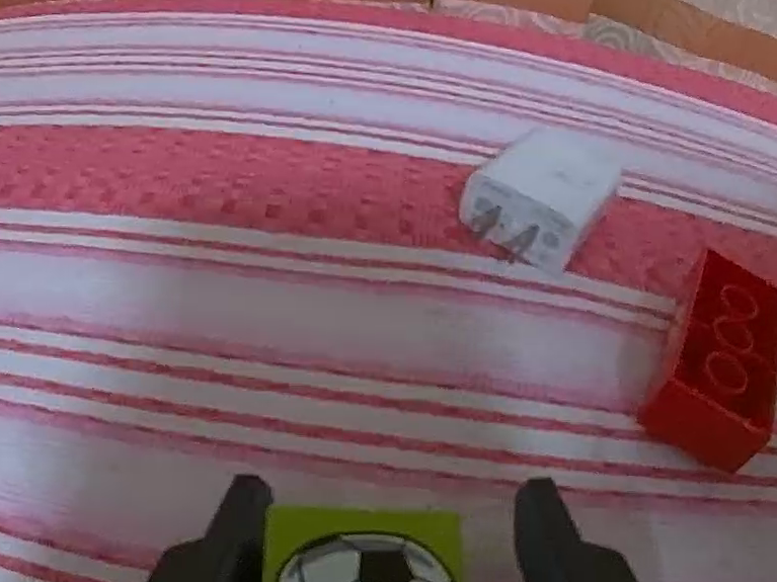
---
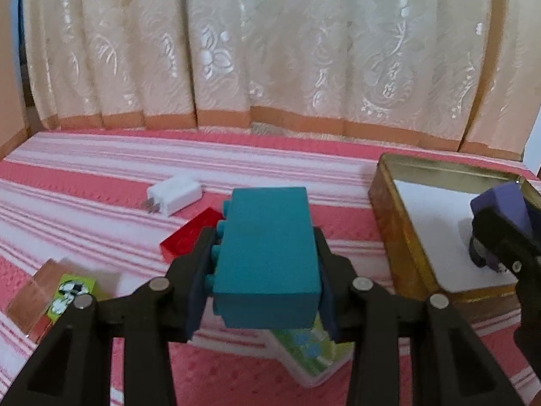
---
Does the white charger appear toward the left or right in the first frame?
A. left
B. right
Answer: B. right
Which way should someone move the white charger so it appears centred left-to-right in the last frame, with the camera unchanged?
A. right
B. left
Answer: A. right
